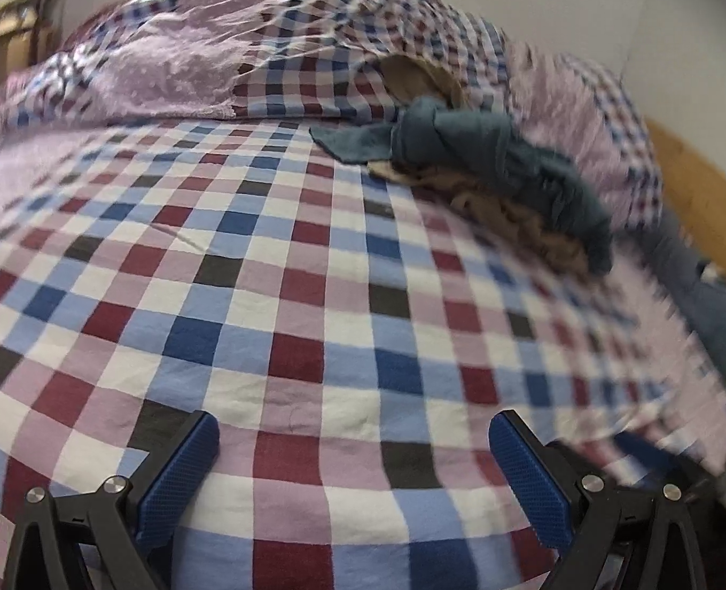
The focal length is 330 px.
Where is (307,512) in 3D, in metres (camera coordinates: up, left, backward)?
(-0.069, 0.017, -0.087)

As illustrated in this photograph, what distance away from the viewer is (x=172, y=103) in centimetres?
33.2

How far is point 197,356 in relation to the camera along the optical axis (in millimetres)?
129

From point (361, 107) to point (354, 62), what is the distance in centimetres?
8.6

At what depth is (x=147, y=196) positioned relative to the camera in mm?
205

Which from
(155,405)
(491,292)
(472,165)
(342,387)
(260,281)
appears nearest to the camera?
(155,405)

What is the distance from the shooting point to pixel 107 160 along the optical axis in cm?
23.3

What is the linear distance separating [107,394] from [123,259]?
0.303 feet

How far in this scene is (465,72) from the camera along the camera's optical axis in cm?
56.3

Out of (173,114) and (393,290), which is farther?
(173,114)

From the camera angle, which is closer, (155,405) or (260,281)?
(155,405)

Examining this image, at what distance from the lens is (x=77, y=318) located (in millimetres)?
118

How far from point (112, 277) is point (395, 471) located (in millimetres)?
175

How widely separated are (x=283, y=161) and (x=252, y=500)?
0.275 metres

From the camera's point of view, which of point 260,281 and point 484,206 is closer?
point 260,281

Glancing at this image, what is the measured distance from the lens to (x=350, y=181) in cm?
28.0

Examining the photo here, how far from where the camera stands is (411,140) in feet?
0.954

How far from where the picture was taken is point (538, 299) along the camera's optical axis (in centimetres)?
24.5

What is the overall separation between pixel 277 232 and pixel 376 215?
0.267ft

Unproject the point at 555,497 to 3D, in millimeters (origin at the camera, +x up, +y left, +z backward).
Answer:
(-49, -49, -60)

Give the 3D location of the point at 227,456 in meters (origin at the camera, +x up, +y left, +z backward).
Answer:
(-0.057, 0.048, -0.100)

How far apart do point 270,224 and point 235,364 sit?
0.110 metres

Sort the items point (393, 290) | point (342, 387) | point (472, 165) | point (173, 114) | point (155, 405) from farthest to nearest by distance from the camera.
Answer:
point (173, 114) → point (472, 165) → point (393, 290) → point (342, 387) → point (155, 405)
